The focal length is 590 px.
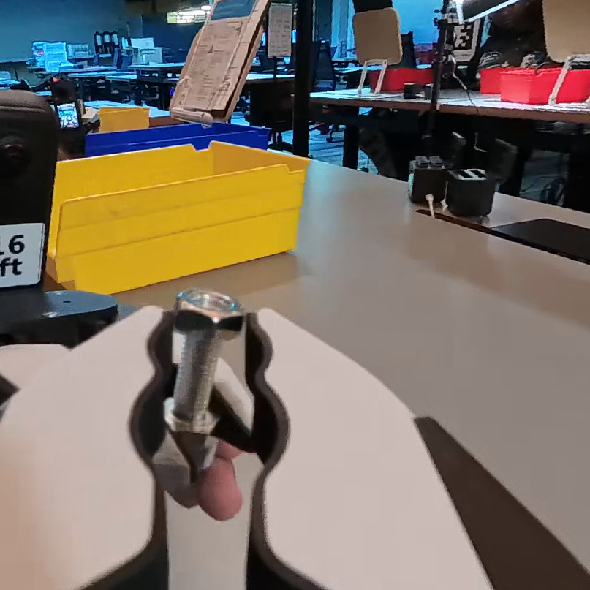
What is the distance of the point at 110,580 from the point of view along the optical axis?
0.064 m

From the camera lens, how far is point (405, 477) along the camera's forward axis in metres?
0.086

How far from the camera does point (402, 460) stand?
89mm

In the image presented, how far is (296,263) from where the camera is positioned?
669mm

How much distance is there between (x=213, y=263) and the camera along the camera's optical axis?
63.5 centimetres

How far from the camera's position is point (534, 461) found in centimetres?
34.7

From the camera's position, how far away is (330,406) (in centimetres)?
9.9

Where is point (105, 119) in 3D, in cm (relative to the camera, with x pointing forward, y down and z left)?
(146.9, -42.9, 48.1)

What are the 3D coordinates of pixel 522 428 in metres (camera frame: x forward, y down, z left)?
(0.380, 0.085, -0.137)

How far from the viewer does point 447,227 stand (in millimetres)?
810

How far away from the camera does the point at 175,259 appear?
23.27 inches
